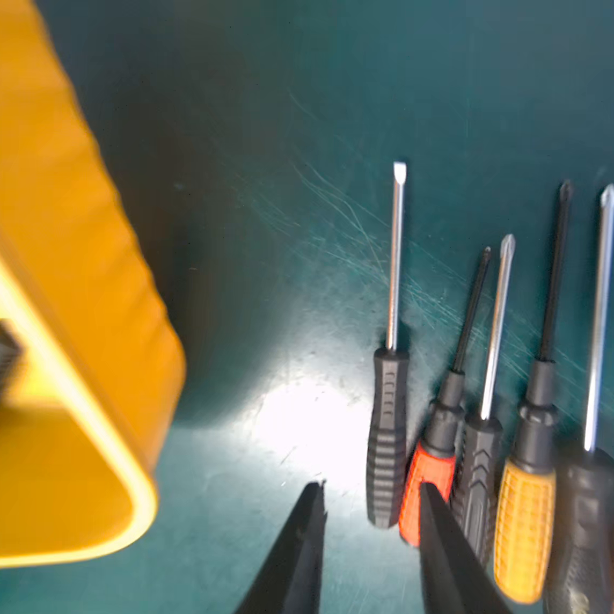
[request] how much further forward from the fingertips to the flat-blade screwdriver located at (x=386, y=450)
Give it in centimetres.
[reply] 5.2
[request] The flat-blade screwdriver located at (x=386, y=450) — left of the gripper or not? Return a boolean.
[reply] false
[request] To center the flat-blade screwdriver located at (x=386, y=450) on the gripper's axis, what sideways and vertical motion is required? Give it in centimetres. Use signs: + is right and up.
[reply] (1.0, -3.0)
